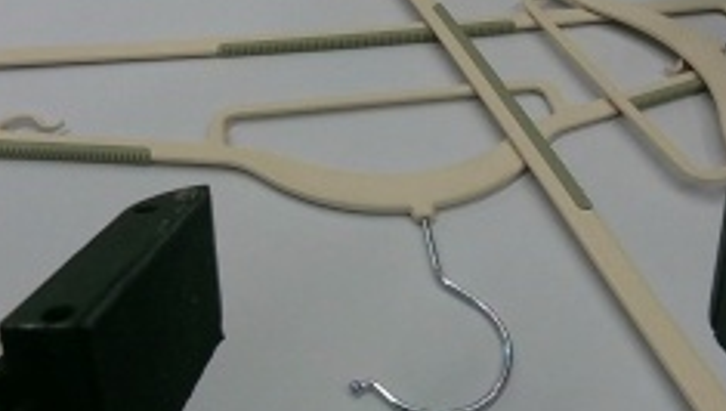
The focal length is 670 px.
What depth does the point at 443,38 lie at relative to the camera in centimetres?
32.5

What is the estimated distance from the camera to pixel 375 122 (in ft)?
0.955

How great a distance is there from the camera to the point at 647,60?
32.5 cm

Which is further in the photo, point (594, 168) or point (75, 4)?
point (75, 4)

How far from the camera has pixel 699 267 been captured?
0.780ft

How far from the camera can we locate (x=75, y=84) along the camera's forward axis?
1.012ft

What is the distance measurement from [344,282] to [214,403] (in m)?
0.057

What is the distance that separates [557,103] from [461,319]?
0.125 meters

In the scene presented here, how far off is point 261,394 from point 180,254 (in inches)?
5.01

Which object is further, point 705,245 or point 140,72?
point 140,72

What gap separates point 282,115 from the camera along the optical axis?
294mm

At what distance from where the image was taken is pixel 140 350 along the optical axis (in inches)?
3.10

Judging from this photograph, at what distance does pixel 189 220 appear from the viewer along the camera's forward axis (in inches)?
3.60

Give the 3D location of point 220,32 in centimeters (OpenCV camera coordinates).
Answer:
(-7.1, -8.7, 34.0)

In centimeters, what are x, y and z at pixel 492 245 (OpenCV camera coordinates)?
(4.8, 1.5, 24.4)

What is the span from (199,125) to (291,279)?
9.3 cm

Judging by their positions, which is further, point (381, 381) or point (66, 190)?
point (66, 190)

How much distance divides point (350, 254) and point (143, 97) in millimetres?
129

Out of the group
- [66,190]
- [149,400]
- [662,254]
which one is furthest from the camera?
[66,190]

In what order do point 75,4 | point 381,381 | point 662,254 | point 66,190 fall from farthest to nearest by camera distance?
point 75,4
point 66,190
point 662,254
point 381,381

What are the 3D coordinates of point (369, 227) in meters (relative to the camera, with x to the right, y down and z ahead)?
(0.003, 0.008, 0.250)

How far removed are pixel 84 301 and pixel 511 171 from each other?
0.703 ft

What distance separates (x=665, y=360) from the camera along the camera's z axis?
210 mm
